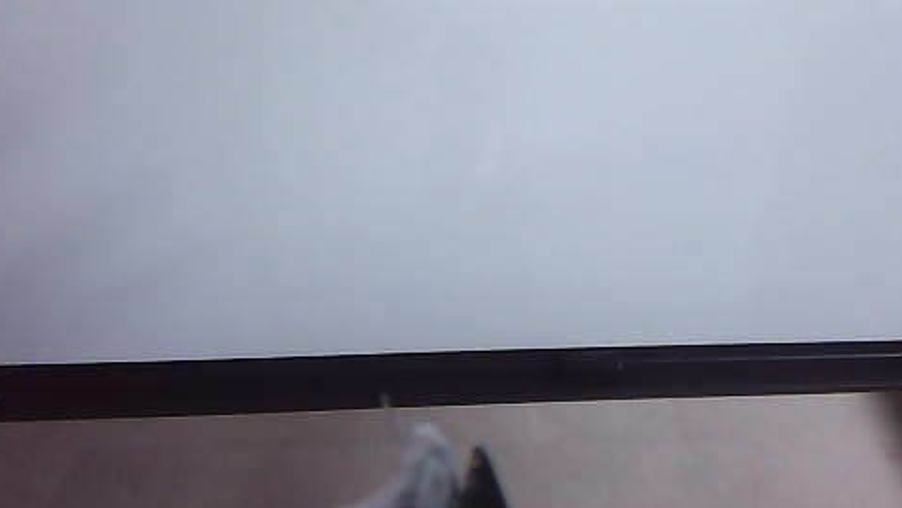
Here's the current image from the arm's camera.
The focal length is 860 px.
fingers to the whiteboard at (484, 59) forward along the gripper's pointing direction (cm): 30
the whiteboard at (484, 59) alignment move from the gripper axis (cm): left 2 / down 8
